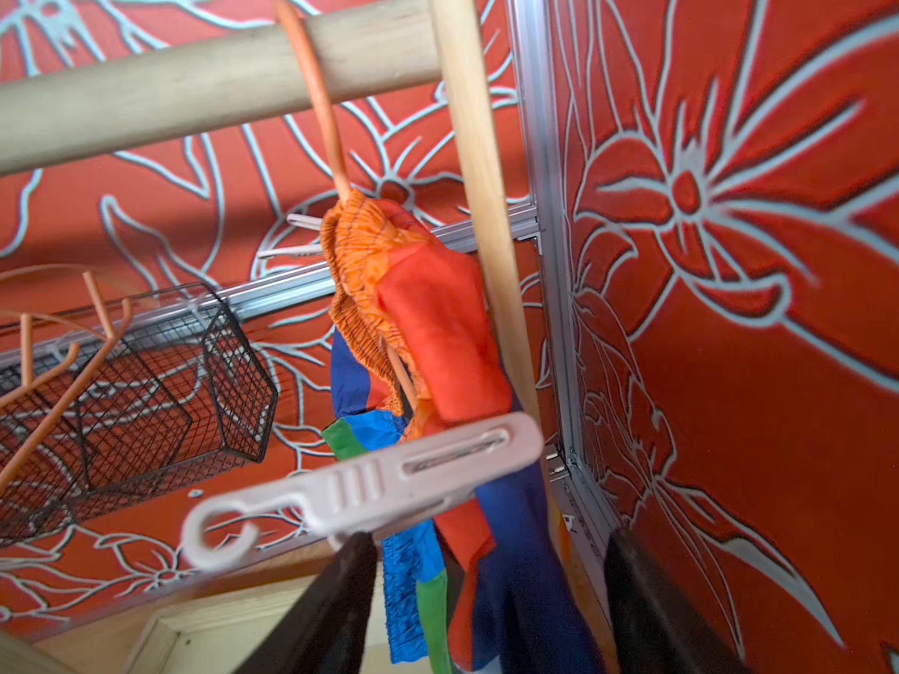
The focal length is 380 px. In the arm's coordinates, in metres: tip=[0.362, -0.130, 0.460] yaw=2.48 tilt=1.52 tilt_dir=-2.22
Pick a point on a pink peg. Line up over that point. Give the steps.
Pink peg: at (383, 477)
Spot straight below the gripper: (494, 550)
Gap right in the image ≈ -0.017 m
Gap up in the image ≈ -0.001 m
Image right, in the arm's axes = (cos(yaw), sin(yaw)) = (cos(2.48), sin(2.48)) = (-0.789, 0.614)
Image up, in the arm's axes = (-sin(yaw), cos(yaw)) = (-0.614, -0.789)
Move = gap right · image right + gap up · image up = -0.017 · (-0.789, 0.614) + (-0.001) · (-0.614, -0.789) = (0.014, -0.010) m
Goal = tip + move = (0.362, -0.130) + (0.014, -0.010) = (0.376, -0.140) m
Length of the move = √(0.014² + (-0.010)²) = 0.017 m
Lined up already (within 0.02 m)? 0.017 < 0.02, so yes
